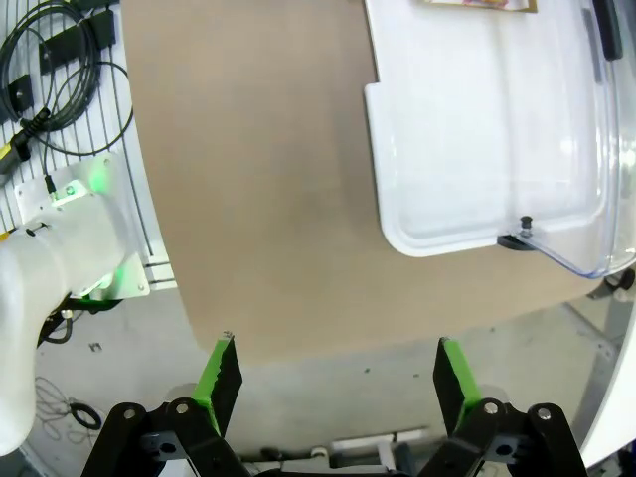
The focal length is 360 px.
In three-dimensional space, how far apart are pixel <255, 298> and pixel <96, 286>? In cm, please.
31.8 centimetres.
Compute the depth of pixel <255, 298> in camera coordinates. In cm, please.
41.4 centimetres.
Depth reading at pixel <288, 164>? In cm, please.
36.3 centimetres.
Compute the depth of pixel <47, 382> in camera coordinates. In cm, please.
159.0 centimetres.
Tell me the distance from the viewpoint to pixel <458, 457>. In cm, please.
7.2 centimetres.
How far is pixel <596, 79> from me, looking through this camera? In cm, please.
31.3 centimetres.
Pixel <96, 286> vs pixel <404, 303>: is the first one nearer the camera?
No.
